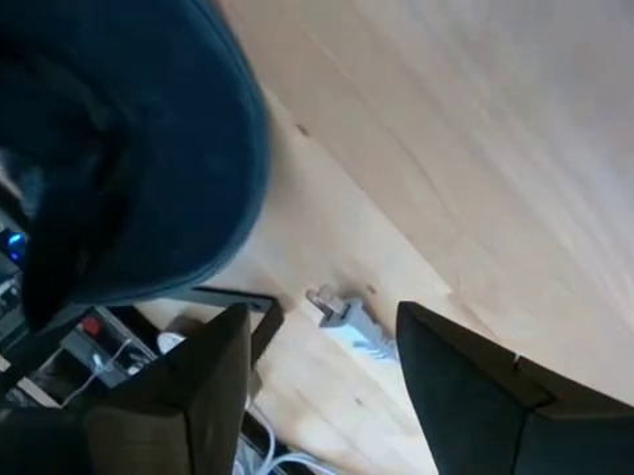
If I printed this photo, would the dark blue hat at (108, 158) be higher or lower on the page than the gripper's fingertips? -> higher
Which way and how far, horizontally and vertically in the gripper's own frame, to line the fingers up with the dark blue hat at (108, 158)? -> 9.7 cm to the left, then 2.2 cm up
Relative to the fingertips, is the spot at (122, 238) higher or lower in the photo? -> higher
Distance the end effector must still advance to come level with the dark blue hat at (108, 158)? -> 11.8 cm
